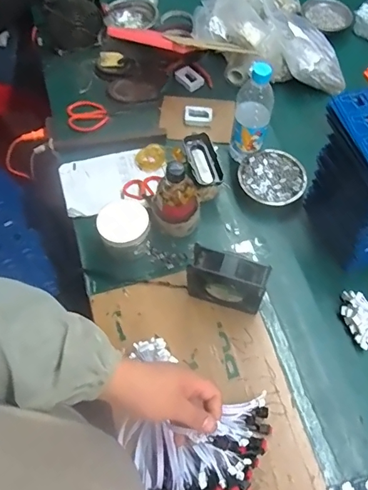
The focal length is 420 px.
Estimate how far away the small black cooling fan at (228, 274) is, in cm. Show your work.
Edges: (186, 267), (265, 291)
Real span ≈ 13.0 cm
Span in pixels = √((265 - 186)² + (291 - 267)²) = 83 px
Depth = focal length × real span / span in pixels = 420 × 13.0 / 83 = 65.8 cm
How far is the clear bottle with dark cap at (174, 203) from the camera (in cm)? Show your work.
Edges: (174, 160), (174, 236)
Real span ≈ 12.8 cm
Span in pixels = 236 - 160 = 76 px
Depth = focal length × real span / span in pixels = 420 × 12.8 / 76 = 70.7 cm
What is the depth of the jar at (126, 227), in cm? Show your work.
Edges: (95, 224), (150, 224)
Real span ≈ 9.3 cm
Span in pixels = 150 - 95 = 55 px
Depth = focal length × real span / span in pixels = 420 × 9.3 / 55 = 71.0 cm
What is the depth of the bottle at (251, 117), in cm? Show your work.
Edges: (256, 60), (239, 162)
Real span ≈ 18.8 cm
Span in pixels = √((256 - 239)² + (162 - 60)²) = 103 px
Depth = focal length × real span / span in pixels = 420 × 18.8 / 103 = 76.7 cm
